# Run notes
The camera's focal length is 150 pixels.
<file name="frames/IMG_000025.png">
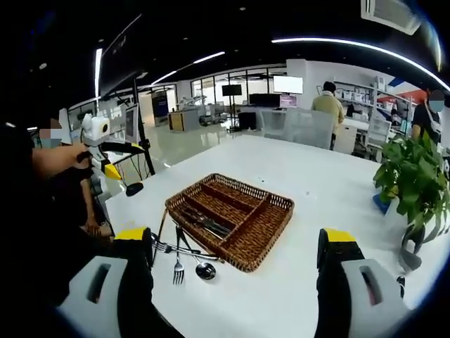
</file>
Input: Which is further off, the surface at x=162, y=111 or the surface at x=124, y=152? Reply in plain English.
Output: The surface at x=162, y=111 is more distant.
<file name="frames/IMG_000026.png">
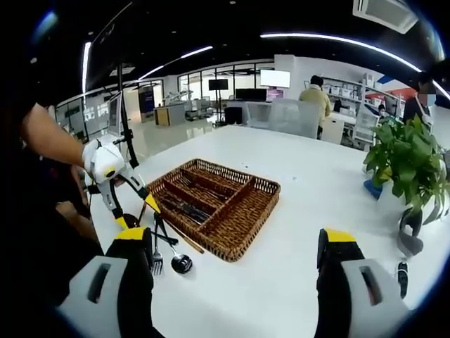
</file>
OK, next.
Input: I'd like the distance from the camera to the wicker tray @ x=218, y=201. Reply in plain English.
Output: Looks like 1.4 ft.
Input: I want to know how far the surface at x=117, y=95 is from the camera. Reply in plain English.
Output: The surface at x=117, y=95 sits about 1.8 ft away.
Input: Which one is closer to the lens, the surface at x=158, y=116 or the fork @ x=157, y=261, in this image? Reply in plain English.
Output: The fork @ x=157, y=261 is the nearer one.
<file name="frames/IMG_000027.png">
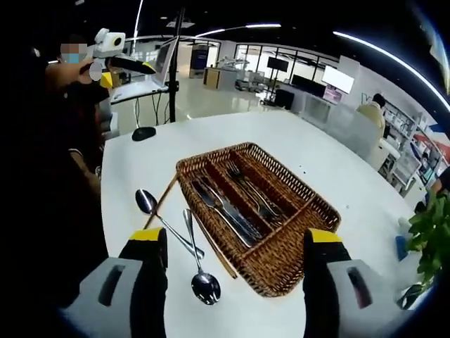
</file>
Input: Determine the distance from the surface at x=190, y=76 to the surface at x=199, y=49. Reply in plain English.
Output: ~4.6 ft
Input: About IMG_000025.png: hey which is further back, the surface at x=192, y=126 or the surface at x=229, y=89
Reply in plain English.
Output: The surface at x=192, y=126 is the more distant one.
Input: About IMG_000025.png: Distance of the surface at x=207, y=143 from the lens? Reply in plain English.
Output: That's 12.4 ft.
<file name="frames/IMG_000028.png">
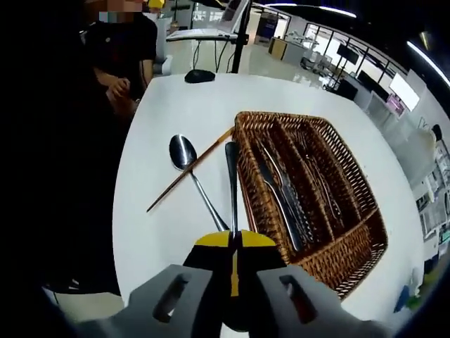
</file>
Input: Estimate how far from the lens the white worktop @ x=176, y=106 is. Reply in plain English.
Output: The camera is 1.1 ft from the white worktop @ x=176, y=106.
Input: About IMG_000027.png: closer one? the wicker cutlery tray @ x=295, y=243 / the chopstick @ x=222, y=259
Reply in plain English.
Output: The chopstick, I think.
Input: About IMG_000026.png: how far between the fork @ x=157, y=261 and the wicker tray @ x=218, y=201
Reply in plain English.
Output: It's about 0.8 ft.
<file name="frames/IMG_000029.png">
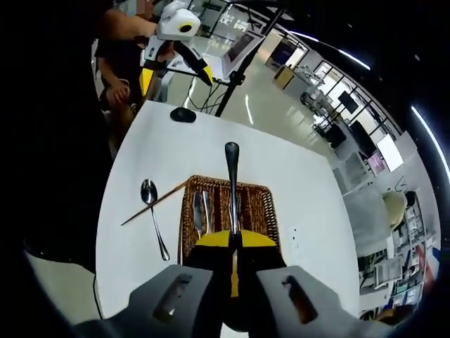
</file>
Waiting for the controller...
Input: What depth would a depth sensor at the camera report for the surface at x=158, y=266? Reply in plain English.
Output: About 0.8 ft.
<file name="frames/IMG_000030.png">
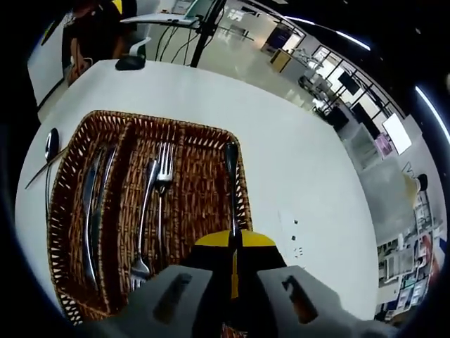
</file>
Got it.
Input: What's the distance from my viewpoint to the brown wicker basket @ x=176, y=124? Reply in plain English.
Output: It's 0.6 ft away.
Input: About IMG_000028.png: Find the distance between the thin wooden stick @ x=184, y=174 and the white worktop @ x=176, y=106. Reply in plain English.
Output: Straight line: 0.7 ft.
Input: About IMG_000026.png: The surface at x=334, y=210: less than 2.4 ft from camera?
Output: Yep.
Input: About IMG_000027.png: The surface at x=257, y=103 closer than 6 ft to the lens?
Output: Nope.
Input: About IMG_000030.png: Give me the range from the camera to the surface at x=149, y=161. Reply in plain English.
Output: The depth is 0.6 ft.
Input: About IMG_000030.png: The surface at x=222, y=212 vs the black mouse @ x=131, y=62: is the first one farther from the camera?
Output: Nope.
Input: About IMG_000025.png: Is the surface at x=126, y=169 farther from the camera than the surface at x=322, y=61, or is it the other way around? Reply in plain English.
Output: The farther one is the surface at x=322, y=61.
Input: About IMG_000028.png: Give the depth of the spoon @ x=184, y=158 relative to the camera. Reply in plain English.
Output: The camera is 0.8 ft from the spoon @ x=184, y=158.
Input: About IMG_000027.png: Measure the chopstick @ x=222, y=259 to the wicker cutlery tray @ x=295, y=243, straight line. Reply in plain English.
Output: About 0.5 ft.
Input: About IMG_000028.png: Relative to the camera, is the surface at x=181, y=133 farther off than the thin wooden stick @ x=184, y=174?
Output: Yep.
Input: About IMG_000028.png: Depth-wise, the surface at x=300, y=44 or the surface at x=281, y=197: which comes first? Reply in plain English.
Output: The surface at x=281, y=197.
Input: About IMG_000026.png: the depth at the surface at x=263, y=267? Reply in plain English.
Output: I'd say 0.8 ft.
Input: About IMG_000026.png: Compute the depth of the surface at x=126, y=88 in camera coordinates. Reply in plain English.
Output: 15.5 ft or so.
